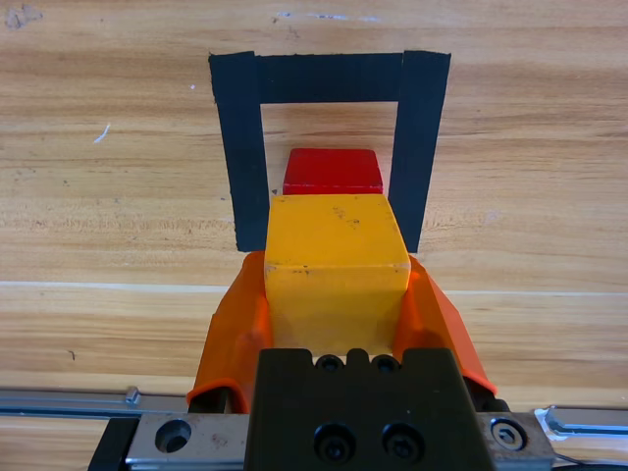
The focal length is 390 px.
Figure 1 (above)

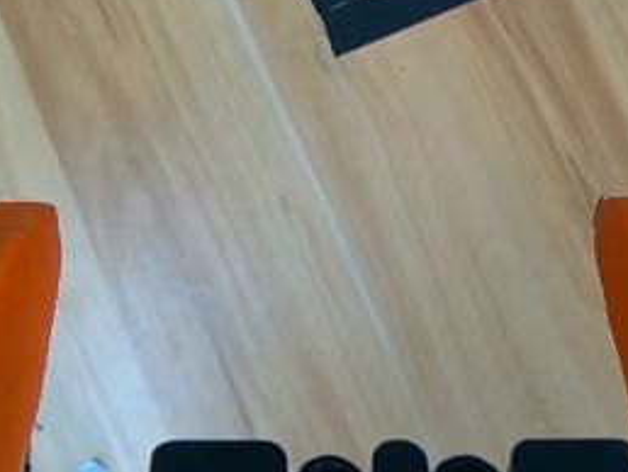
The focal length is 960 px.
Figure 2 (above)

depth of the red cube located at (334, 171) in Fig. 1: 16 centimeters.
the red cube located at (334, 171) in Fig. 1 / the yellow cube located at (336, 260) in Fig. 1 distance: 6 centimeters.
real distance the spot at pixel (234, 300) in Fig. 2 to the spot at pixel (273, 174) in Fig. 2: 5 centimeters.
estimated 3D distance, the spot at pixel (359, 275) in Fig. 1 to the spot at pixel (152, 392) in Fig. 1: 26 centimeters.
